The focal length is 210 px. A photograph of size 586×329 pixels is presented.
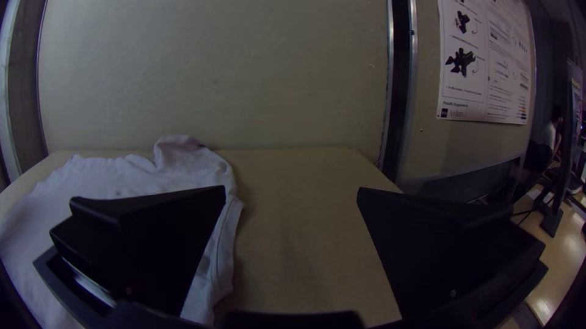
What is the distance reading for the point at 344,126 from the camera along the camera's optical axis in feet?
1.927

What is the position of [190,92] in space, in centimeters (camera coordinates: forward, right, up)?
(51.4, -27.7, 12.6)

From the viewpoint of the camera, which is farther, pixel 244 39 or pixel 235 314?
pixel 244 39

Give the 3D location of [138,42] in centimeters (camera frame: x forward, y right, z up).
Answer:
(44.7, -45.1, 28.6)

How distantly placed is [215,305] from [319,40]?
58.1 cm

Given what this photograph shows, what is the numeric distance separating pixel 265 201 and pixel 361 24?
522 millimetres

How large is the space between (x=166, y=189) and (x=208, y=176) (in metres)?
0.089

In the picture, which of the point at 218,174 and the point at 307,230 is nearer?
the point at 307,230

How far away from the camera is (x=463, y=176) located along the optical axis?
0.722 m

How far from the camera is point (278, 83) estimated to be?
534 mm

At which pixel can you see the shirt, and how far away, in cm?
[121, 176], 35.9 cm

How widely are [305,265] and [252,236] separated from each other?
0.083m

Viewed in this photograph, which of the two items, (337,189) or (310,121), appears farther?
(310,121)

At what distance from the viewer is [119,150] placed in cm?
52.7

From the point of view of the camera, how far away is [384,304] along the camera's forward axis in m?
0.147

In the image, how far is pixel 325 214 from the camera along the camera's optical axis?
30.6 cm

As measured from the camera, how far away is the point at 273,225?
0.921ft

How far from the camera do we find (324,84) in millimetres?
548
